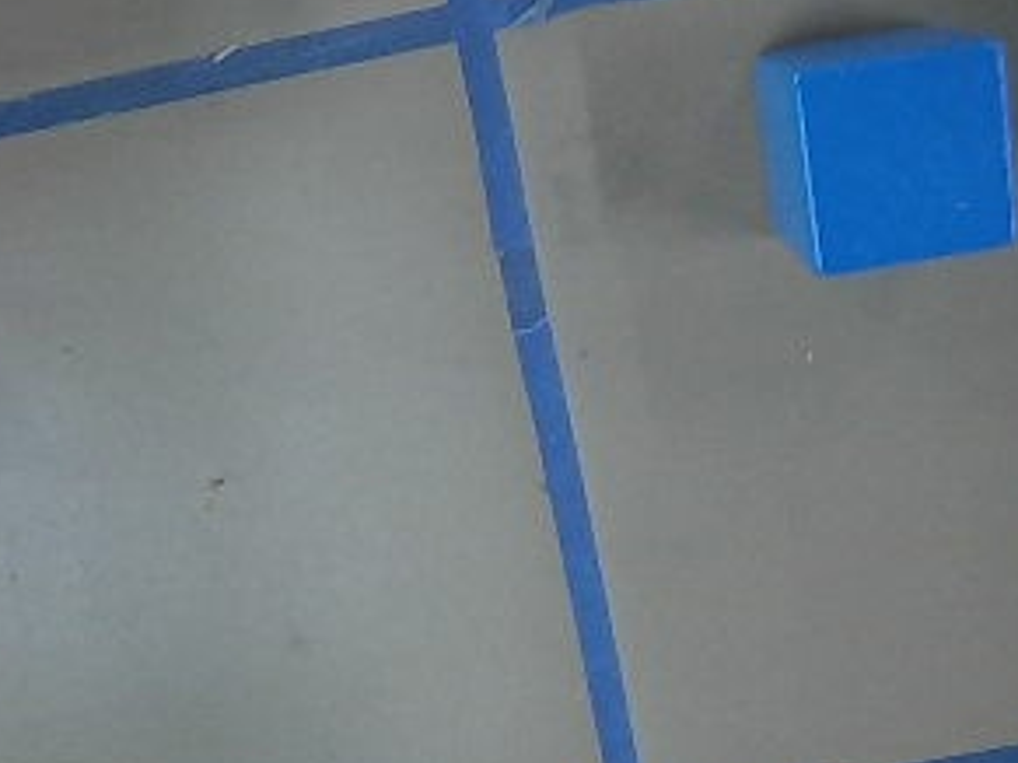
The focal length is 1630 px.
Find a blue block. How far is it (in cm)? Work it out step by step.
Location: (886, 131)
Opposite edges: (770, 166), (1008, 132)
Apparent size = sqrt((1008 - 770)^2 + (166 - 132)^2) = 240 px
True size: about 5.6 cm
Distance from the camera = focal length * true size / apparent size = 1630 * 5.6 / 240 = 38.0 cm
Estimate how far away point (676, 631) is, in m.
0.453
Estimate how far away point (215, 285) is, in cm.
42.9
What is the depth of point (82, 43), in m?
0.414
